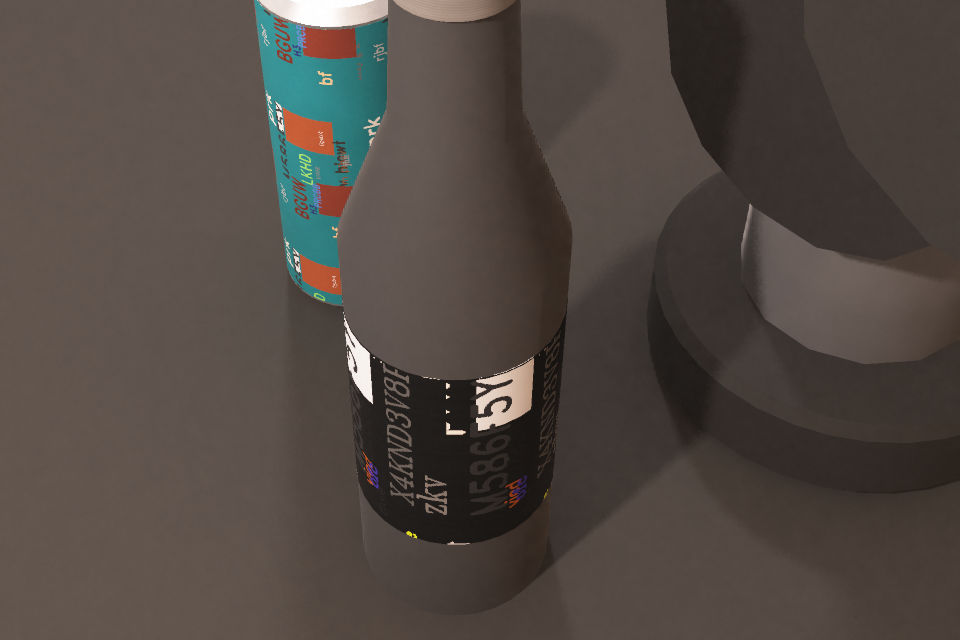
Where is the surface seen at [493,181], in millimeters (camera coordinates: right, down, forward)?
(3, -32, 333)

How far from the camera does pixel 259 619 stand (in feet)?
1.471

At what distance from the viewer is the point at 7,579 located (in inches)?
17.99

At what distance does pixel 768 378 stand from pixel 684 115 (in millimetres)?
178

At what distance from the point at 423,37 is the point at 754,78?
0.441 ft

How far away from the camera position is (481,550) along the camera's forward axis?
42.5cm

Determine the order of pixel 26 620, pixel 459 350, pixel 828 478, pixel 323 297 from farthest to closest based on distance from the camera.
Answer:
1. pixel 323 297
2. pixel 828 478
3. pixel 26 620
4. pixel 459 350

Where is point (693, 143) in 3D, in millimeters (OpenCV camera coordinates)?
(89, -73, 601)

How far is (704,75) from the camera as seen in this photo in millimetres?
421

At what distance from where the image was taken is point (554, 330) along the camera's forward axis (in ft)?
1.225

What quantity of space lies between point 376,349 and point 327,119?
12.3 centimetres

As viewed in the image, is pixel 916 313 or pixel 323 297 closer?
pixel 916 313

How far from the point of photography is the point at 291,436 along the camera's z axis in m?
0.496

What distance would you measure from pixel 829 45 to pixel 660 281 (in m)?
0.231

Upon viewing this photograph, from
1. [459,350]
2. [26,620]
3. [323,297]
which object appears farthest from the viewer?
[323,297]

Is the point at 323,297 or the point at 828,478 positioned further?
the point at 323,297

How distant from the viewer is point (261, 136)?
60.1 cm

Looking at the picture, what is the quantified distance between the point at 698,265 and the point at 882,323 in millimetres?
71

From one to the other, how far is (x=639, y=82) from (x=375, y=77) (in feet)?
0.660

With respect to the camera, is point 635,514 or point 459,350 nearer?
point 459,350

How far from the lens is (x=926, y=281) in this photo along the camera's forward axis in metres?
0.447

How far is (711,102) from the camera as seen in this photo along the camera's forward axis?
0.425 metres

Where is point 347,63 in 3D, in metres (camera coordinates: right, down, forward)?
(-0.041, -0.080, 0.449)
